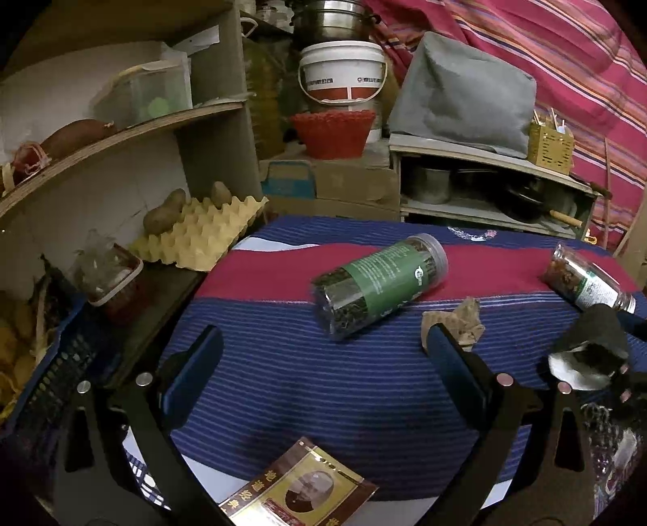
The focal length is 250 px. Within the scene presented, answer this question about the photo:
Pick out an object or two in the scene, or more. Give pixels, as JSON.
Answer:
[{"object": "gold-and-brown printed packet", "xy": [299, 490]}]

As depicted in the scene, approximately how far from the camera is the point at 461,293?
0.776 feet

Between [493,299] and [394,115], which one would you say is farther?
[394,115]

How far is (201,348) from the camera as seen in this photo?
88 millimetres

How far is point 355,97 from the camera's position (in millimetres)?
678

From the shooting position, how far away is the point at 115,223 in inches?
17.69

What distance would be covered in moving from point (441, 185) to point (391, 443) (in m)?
0.76

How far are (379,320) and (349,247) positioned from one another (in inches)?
4.28

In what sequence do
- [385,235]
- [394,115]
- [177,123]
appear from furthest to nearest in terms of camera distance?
[394,115], [177,123], [385,235]

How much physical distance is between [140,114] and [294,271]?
1.355 feet

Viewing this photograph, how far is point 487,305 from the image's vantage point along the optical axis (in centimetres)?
21.8

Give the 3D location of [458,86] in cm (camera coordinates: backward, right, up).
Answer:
(-52.1, 39.1, 49.9)

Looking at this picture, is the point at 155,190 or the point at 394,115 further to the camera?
the point at 394,115

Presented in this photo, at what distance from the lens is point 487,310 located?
0.21 metres

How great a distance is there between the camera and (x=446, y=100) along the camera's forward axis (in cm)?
58.0

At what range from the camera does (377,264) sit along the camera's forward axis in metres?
0.21

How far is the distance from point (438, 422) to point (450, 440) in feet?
0.06

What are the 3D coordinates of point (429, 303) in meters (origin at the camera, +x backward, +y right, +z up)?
(-0.234, 0.106, -0.045)
